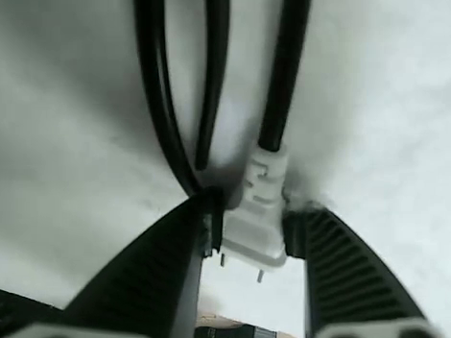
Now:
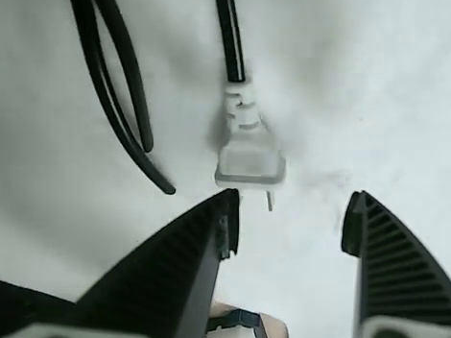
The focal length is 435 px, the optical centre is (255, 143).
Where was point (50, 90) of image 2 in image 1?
[72, 81]
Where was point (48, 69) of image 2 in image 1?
[74, 53]
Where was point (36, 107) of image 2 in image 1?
[47, 100]
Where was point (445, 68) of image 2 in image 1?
out of view
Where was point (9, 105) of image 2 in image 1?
[4, 93]
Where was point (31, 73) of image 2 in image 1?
[45, 55]
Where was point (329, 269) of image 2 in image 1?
hidden
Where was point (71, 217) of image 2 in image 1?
[72, 228]
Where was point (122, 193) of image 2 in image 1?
[147, 210]
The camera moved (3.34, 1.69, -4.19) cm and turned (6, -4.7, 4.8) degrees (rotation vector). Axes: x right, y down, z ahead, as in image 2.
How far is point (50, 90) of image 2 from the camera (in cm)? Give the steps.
Same point in image 1: (72, 81)
Lens distortion: small
With the camera's turn undone = (72, 81) rotated by (-6, 4.7, -4.8) degrees = (111, 142)
Parallax in x = 111 - 50 = 61 px
Pixels from centre = 111 - 255 = -144 px
Depth = (focal length * move right - pixels from centre * move ahead) / parallax = (435 * 3.34 - (-144) * (-4.19)) / 61 = (1452.9 - 603.36) / 61 = 849.54 / 61 = 13.9 cm
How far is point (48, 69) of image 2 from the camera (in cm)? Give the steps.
Same point in image 1: (74, 53)
Lens distortion: small
With the camera's turn undone = (74, 53) rotated by (-6, 4.7, -4.8) degrees = (112, 115)
Parallax in x = 112 - 48 = 64 px
Pixels from centre = 112 - 255 = -143 px
Depth = (focal length * move right - pixels from centre * move ahead) / parallax = (435 * 3.34 - (-143) * (-4.19)) / 64 = (1452.9 - 599.17) / 64 = 853.73 / 64 = 13.3 cm
